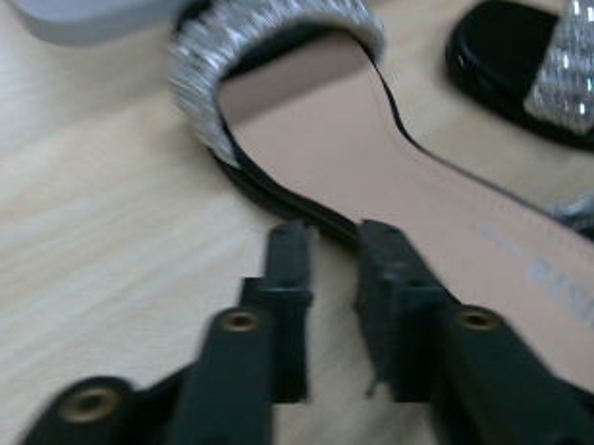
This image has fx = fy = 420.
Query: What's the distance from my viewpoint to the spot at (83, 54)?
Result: 170 millimetres.
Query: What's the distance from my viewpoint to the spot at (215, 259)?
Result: 137 millimetres.
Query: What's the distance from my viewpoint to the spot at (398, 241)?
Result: 92 millimetres.
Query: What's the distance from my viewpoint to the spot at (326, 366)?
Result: 127 millimetres.
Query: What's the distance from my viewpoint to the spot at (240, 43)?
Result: 154 millimetres.
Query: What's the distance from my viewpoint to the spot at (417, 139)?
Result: 176 millimetres.
